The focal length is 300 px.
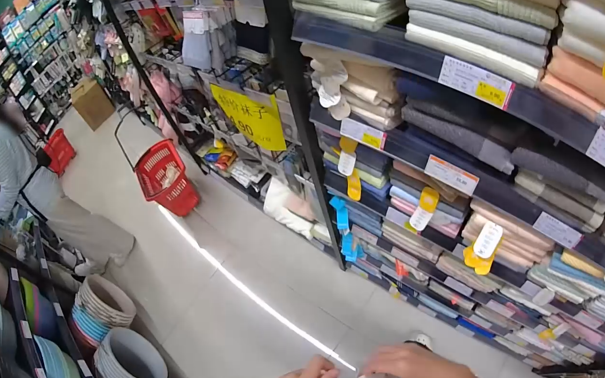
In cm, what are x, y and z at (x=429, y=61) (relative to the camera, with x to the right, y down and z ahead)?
(15.8, -16.7, 33.1)

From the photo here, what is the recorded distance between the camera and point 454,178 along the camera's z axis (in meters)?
0.46

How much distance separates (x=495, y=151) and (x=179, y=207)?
1.77 meters

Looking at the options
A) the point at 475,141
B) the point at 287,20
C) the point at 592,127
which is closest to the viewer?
the point at 592,127

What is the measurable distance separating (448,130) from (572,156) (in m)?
0.20

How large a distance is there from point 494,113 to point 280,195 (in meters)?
1.17

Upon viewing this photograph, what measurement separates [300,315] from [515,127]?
2.11 m

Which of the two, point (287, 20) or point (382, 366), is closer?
point (382, 366)

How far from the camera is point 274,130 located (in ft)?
2.95

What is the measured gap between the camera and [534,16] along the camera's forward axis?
0.20 metres

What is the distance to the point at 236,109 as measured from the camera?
924 mm

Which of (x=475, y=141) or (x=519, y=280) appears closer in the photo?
(x=475, y=141)

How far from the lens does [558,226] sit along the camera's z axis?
1.161ft

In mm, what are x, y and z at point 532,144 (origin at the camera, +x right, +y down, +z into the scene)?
(316, -65, 317)

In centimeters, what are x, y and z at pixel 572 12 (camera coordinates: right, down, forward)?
(25.0, -17.9, 15.5)

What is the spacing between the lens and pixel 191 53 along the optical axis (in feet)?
2.54

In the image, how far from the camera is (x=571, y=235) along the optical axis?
339mm

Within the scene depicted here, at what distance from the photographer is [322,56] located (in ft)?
1.60

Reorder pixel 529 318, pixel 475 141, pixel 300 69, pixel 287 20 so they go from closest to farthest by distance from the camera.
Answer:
pixel 475 141
pixel 287 20
pixel 300 69
pixel 529 318

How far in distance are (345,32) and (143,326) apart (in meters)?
1.71

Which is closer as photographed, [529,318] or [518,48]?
[518,48]

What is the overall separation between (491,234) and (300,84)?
1.550 feet

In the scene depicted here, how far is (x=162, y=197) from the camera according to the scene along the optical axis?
5.285 feet
